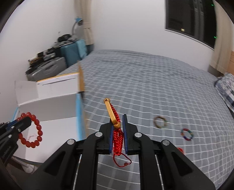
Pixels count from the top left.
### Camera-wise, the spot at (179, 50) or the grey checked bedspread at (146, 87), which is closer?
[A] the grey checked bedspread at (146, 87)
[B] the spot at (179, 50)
A

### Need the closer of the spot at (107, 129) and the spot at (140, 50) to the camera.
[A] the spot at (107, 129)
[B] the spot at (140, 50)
A

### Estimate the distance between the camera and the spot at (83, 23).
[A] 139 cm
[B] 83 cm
B

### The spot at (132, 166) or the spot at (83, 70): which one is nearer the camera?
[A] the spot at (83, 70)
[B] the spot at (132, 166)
B

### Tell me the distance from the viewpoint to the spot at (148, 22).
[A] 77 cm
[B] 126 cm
A

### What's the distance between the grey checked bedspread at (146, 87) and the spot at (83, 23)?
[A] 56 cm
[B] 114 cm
B

